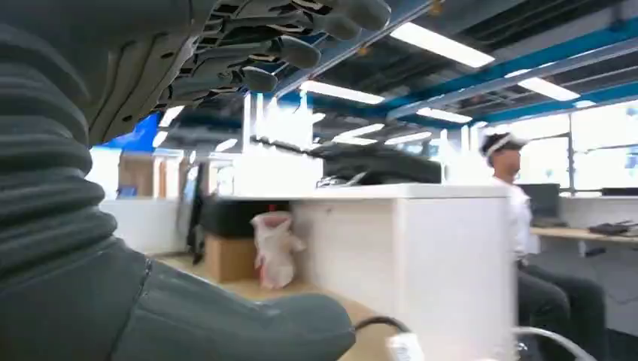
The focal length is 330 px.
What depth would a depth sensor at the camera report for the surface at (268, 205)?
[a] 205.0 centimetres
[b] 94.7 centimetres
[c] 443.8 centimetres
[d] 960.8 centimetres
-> b
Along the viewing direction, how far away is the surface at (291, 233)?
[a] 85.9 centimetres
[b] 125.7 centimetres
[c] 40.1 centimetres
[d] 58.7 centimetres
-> a
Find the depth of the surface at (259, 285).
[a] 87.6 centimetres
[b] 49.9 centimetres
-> a
